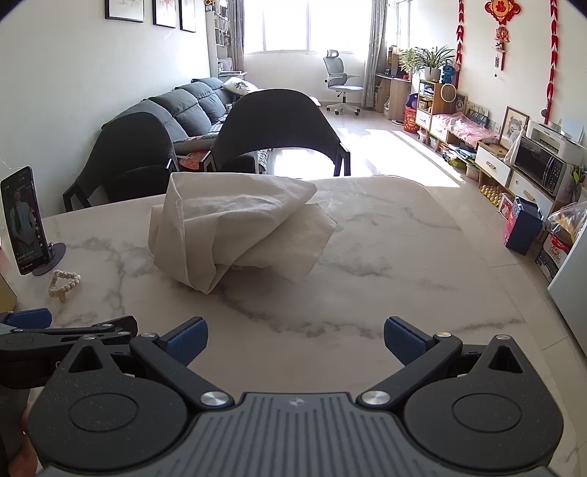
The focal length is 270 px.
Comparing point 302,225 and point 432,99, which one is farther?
point 432,99

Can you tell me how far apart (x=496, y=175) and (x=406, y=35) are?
325.5 centimetres

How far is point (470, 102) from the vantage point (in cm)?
217.2

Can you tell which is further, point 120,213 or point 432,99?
point 432,99

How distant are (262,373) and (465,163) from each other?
9.378ft

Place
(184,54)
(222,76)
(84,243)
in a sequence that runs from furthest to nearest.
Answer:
(222,76)
(184,54)
(84,243)

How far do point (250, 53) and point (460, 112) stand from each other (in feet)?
11.532

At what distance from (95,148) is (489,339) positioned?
140.0cm

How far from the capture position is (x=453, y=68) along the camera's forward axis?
2200 millimetres

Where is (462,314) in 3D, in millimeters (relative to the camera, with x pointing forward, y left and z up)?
(251, -179, -65)

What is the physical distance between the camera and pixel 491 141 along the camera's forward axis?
189.3cm

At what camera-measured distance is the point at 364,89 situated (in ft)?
13.383

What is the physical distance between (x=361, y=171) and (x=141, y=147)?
178.3cm

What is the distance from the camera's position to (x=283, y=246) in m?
0.261

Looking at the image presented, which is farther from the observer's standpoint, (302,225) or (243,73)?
(243,73)

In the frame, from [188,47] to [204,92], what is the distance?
2.352 ft

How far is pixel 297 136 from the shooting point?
40.69 inches

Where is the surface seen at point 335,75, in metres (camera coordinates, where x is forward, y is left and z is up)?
(3.733, -0.640, 2.885)

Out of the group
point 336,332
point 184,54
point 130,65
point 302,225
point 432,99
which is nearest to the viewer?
point 336,332

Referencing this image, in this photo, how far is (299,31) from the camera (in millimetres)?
3558

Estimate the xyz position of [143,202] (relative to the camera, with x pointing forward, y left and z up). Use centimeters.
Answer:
(45.8, 29.0, 9.7)

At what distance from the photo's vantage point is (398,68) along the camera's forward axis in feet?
12.099

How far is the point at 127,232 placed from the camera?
38.9 centimetres
